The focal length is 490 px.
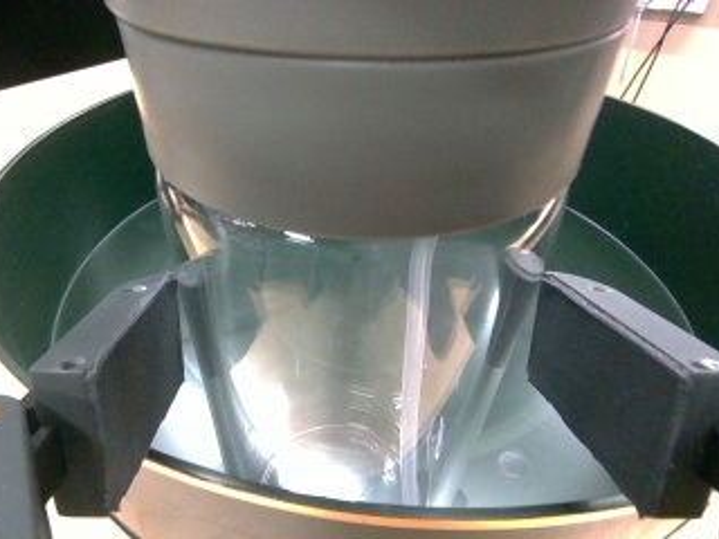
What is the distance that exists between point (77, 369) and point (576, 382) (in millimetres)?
76

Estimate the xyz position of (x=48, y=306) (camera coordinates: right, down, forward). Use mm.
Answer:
(-128, 15, 190)

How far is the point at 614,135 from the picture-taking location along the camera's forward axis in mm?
254

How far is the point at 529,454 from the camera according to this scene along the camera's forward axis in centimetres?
17.0

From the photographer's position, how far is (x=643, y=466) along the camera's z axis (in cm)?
7.2

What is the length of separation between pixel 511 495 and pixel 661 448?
0.339 ft

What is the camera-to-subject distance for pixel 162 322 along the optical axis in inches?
3.27

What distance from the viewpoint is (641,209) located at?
9.73 inches

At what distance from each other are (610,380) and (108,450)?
0.073 meters

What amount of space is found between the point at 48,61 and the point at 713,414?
0.975 m

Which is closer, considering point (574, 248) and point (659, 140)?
point (659, 140)

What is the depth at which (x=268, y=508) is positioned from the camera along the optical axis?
3.26 inches

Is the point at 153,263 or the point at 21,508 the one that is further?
the point at 153,263

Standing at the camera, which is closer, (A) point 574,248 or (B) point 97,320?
(B) point 97,320

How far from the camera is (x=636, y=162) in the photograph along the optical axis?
24.6 cm

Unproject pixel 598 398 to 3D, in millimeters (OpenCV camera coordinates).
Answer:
(37, 20, 80)

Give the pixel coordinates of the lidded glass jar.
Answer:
(347, 337)

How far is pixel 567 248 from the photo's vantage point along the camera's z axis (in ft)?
0.874
